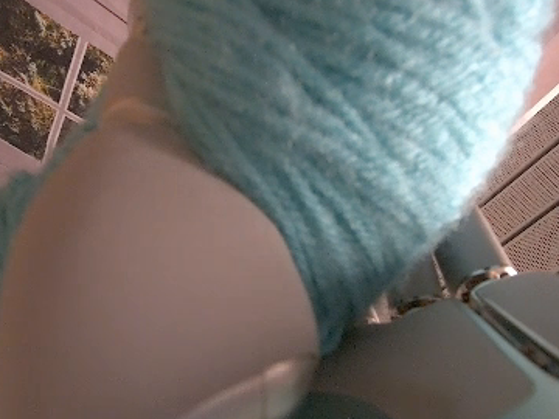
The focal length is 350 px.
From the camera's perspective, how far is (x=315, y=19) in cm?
6.7

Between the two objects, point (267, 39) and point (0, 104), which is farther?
point (0, 104)

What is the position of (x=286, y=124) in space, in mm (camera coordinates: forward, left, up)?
(68, -2, 15)

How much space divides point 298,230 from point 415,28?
1.64 inches

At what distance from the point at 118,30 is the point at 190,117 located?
1.727ft

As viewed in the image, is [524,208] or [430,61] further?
[524,208]

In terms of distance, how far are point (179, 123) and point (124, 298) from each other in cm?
3.4

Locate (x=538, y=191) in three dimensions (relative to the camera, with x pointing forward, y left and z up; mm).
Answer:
(1106, -851, 53)

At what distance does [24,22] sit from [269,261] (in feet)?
2.002

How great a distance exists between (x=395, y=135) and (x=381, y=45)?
16 millimetres

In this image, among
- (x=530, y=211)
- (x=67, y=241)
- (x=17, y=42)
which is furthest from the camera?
(x=530, y=211)

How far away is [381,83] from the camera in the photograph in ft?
0.226

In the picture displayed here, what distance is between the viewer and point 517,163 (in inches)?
47.86

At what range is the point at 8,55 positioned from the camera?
0.531 m

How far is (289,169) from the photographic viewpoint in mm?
68

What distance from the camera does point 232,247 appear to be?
0.065 meters

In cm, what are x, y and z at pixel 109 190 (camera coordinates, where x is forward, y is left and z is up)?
(6.5, 3.1, 0.3)

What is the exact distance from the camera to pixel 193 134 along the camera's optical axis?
7.2cm

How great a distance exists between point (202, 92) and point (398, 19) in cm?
4.0

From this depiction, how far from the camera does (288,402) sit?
2.32 inches

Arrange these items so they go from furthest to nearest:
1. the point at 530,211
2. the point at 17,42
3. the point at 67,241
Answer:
the point at 530,211 → the point at 17,42 → the point at 67,241

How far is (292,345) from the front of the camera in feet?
0.203

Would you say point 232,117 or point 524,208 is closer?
point 232,117
